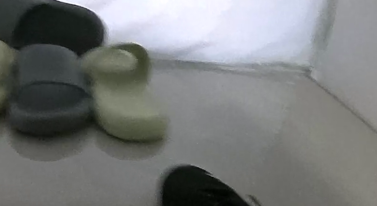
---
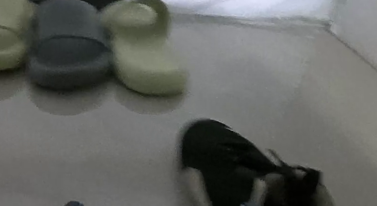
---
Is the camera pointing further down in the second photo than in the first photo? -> yes
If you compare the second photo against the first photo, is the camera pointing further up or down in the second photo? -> down
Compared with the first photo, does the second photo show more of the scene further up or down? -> down
